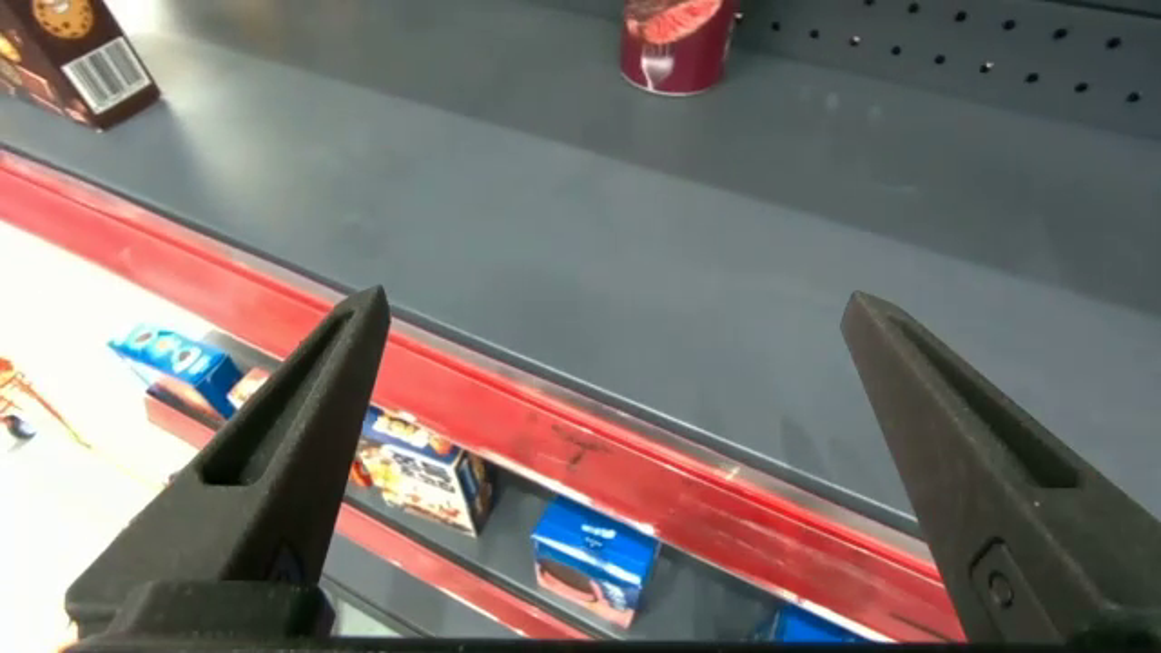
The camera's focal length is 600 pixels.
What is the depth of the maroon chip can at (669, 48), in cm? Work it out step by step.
Real size ≈ 6.4 cm
Opposite edges: (621, 48), (728, 48)
Size in pixels = 728 - 621 = 107 px
Depth = focal length × real size / size in pixels = 600 × 6.4 / 107 = 35.9 cm
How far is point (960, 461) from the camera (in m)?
0.085
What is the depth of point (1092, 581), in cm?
6.4
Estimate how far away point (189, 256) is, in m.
0.275
